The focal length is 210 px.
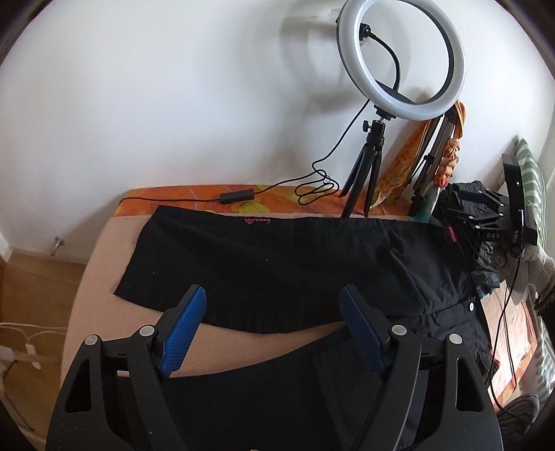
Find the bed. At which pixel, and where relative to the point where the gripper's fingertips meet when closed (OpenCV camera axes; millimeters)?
[101,250], offset (-315, 1, 165)

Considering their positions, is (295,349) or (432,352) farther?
(295,349)

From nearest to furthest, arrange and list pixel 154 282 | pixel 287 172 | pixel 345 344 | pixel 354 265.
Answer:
pixel 345 344
pixel 154 282
pixel 354 265
pixel 287 172

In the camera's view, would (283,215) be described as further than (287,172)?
No

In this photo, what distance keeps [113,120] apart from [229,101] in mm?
241

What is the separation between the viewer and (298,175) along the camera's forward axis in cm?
45.3

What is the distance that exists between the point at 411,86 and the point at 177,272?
55.6 centimetres

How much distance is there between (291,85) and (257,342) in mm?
398

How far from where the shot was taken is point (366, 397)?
18.3 cm

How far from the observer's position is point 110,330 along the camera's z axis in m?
0.21

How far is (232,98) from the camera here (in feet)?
1.03

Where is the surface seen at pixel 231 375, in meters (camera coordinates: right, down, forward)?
(-0.047, 0.164, 0.198)

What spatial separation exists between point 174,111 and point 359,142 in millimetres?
370

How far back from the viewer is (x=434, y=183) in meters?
0.38

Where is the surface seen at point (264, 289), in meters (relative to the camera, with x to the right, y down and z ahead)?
(-0.012, 0.078, 0.279)

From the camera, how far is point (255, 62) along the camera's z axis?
10.62 inches

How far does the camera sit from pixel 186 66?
256mm

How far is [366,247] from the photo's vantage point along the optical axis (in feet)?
1.16
